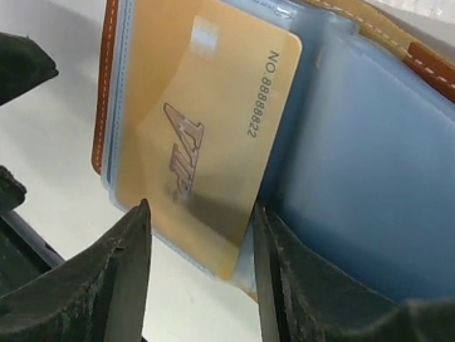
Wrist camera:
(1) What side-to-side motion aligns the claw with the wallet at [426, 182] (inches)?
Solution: right 1.8 inches
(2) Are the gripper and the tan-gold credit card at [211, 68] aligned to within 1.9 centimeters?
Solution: no
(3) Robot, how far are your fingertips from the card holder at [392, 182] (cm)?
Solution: 6.3 centimeters
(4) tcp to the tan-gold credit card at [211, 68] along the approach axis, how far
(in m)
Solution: 0.021 meters
